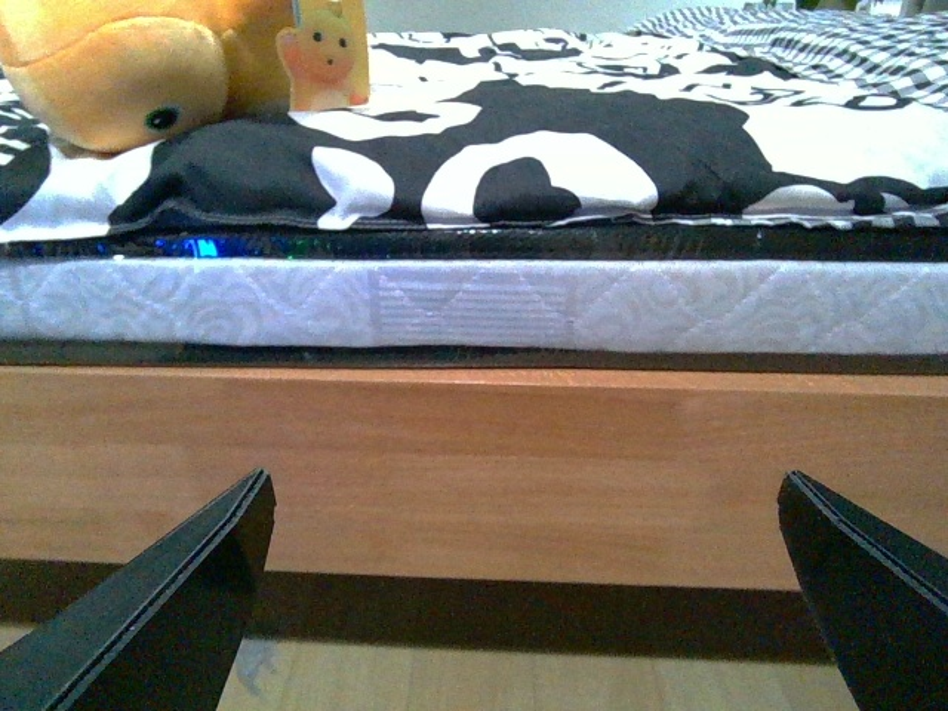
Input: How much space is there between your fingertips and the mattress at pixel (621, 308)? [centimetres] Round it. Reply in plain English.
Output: 23 cm in a straight line.
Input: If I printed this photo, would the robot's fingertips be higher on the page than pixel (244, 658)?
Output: Yes.
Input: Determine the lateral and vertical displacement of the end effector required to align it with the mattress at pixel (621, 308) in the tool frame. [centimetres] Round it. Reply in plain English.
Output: It's 7 cm right and 6 cm down in the gripper's frame.
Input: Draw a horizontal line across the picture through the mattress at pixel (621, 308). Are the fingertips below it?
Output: Yes.
